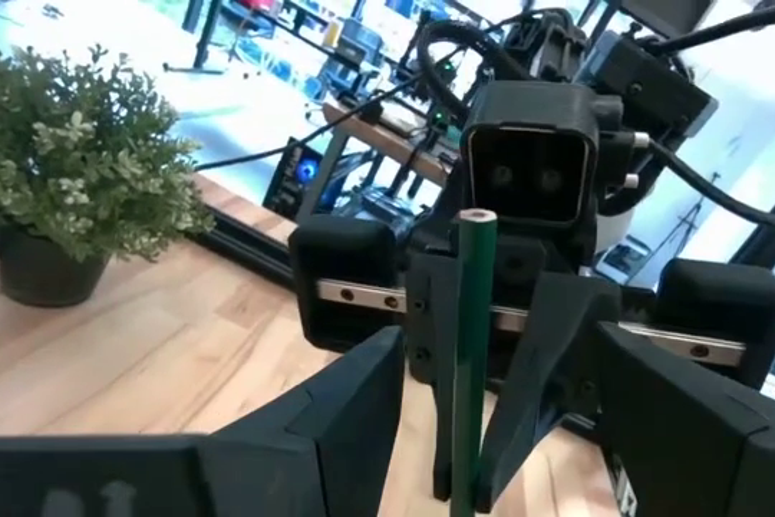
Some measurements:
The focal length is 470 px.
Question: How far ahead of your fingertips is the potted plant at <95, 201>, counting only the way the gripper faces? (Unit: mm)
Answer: 234 mm

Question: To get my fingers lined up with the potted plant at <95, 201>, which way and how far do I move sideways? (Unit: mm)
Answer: 271 mm to the left

